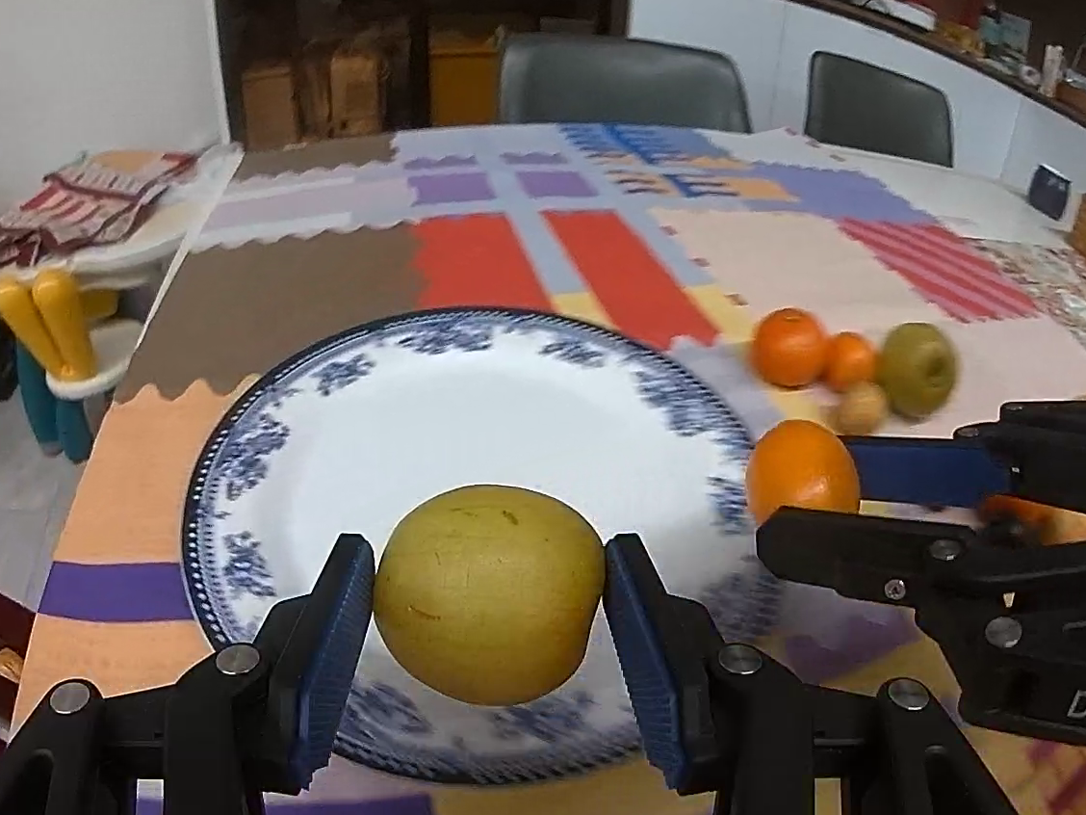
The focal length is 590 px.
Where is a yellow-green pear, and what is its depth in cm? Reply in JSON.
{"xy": [489, 591], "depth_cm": 10.2}
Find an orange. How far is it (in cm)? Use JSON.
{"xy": [801, 476], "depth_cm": 13.1}
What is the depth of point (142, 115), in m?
1.25
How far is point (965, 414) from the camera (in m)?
0.26
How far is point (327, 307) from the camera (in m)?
0.32
